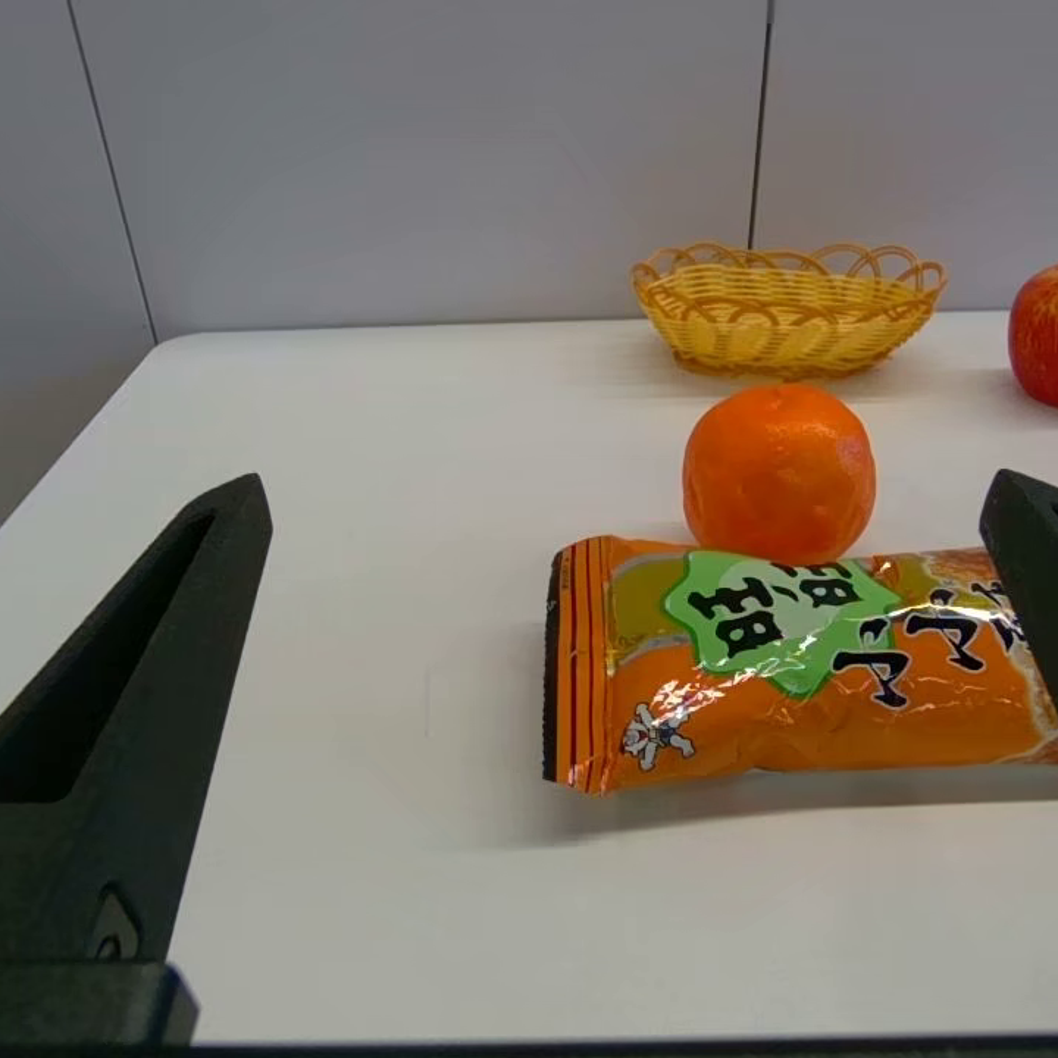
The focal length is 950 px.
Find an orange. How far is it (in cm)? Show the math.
Location: (776, 469)
Endpoints: (682, 473), (876, 473)
Apparent span = 876 - 682 = 194 px
Real span ≈ 7.3 cm
Depth = focal length · real span / apparent span = 950 · 7.3 / 194 = 35.7 cm
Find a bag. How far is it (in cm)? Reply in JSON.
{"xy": [805, 667], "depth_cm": 28.2}
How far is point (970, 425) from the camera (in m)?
0.51
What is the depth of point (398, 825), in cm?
28.9
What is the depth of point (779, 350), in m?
0.54
